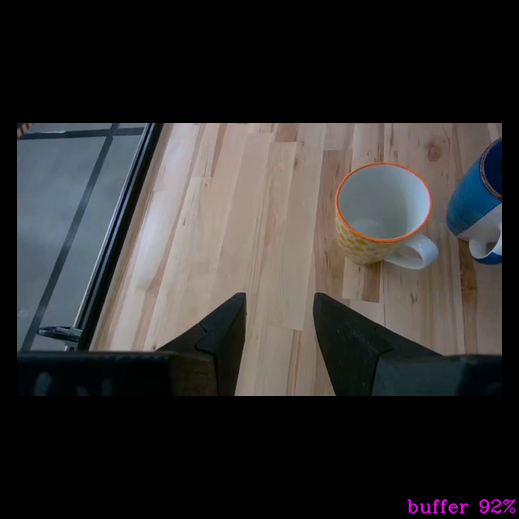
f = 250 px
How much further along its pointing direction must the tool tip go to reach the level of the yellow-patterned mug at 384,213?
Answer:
about 8.1 in
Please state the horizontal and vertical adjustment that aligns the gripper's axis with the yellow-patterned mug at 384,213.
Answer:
right by 5.5 in, up by 0.3 in
